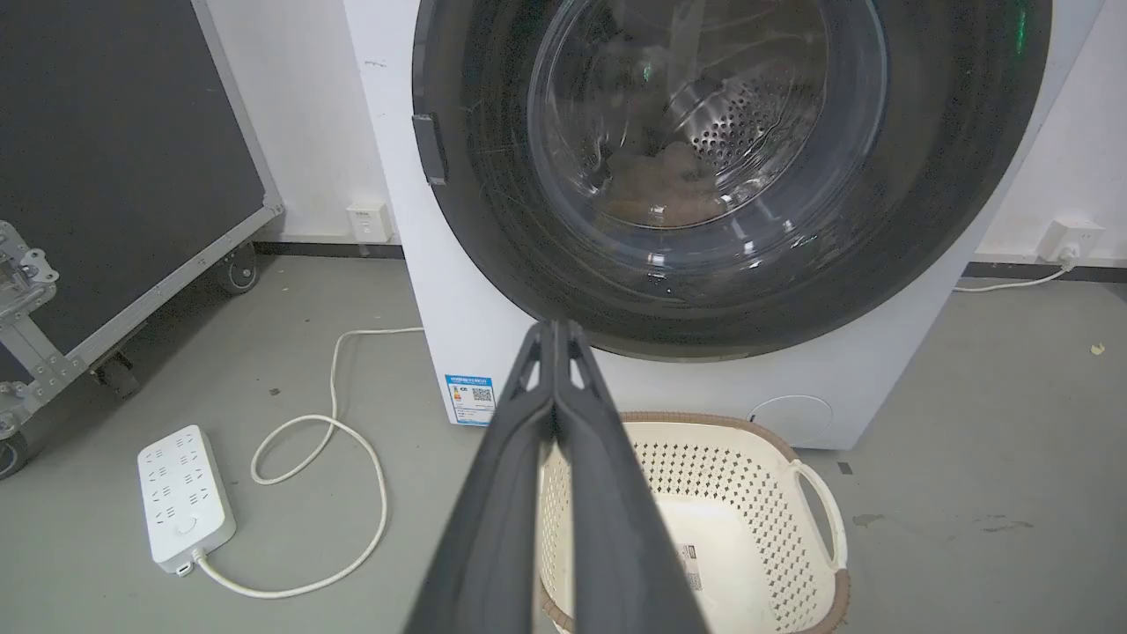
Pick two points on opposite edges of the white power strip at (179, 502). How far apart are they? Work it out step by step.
Physical span ~ 11.0 cm
Edge pixels: (146, 513), (224, 488)
Span in the image = sqrt((224 - 146)**2 + (513 - 488)**2) = 82 px
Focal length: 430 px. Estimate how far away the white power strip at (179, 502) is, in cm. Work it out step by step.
Depth = focal length * physical span / span in the image = 430 * 11.0 / 82 = 57.7 cm
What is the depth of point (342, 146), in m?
1.009
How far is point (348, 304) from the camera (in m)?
1.016
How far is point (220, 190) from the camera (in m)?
0.921
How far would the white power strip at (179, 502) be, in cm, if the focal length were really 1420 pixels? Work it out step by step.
Depth = focal length * physical span / span in the image = 1420 * 11.0 / 82 = 190.5 cm
